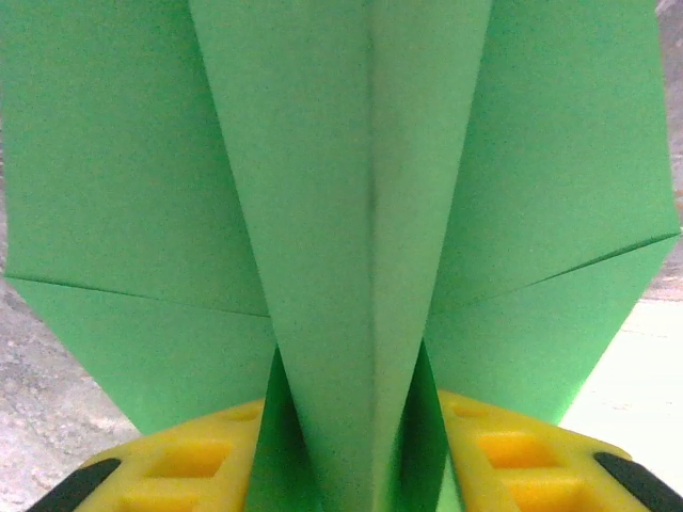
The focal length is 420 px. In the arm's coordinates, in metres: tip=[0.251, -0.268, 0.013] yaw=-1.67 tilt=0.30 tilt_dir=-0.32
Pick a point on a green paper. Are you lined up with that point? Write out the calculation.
Green paper: pixel (174, 363)
Going straight down, the gripper lands at: (352, 414)
Offset right in the picture ≈ -0.038 m
Offset up in the picture ≈ 0.013 m
Picture right, in the arm's axes = (cos(yaw), sin(yaw)) = (cos(-1.67), sin(-1.67)) = (-0.099, -0.995)
Picture up, in the arm's axes = (-sin(yaw), cos(yaw)) = (0.995, -0.099)
Move = offset right * picture right + offset up * picture up = -0.038 * (-0.099, -0.995) + 0.013 * (0.995, -0.099) = (0.017, 0.037) m
New position = tip + move = (0.251, -0.268) + (0.017, 0.037) = (0.268, -0.231) m
Length of the move = sqrt(0.017^2 + 0.037^2) = 0.041 m
Lined up (within 0.02 m)? 0.041 >= 0.02, so no
